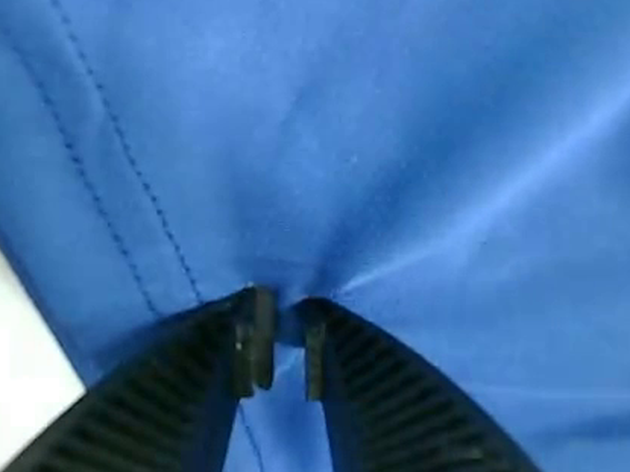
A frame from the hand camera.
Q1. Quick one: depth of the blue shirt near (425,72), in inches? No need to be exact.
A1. About 5 in from the camera.

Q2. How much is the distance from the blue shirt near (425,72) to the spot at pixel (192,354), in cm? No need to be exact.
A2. About 6 cm.

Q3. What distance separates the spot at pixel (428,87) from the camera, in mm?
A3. I'd estimate 117 mm.

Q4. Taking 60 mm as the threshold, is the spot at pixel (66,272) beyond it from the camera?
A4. yep

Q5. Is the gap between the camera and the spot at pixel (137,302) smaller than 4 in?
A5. nope

